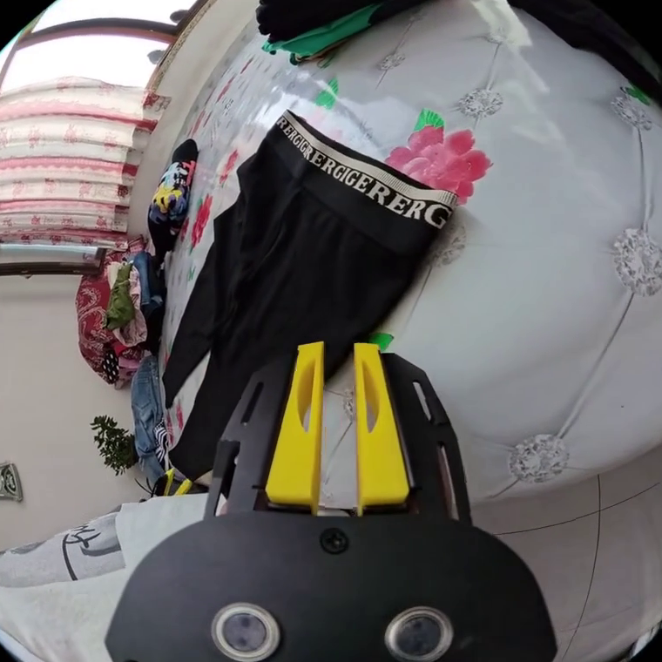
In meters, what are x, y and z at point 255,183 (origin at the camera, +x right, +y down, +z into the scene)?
(-0.110, -0.220, 0.320)

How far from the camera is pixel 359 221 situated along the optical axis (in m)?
0.20

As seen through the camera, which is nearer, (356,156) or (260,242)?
(356,156)

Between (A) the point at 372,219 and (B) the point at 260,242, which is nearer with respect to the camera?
(A) the point at 372,219

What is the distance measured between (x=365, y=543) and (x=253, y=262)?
34.3 cm

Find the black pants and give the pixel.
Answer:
(299, 273)

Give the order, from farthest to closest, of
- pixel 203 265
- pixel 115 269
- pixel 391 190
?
1. pixel 115 269
2. pixel 203 265
3. pixel 391 190

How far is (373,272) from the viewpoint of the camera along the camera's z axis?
0.19m

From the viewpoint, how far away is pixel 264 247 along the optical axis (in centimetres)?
31.6

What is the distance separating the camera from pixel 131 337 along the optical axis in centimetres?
86.7

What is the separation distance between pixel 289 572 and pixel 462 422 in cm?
14.4

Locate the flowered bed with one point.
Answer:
(586, 212)

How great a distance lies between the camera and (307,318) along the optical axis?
0.25 metres

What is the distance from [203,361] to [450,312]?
0.51 meters

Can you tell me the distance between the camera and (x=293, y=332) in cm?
26.2

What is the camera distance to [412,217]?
163 mm

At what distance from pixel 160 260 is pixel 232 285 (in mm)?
825

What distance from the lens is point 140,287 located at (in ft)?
2.69

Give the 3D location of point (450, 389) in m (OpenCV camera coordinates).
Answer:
(0.080, 0.038, 0.150)
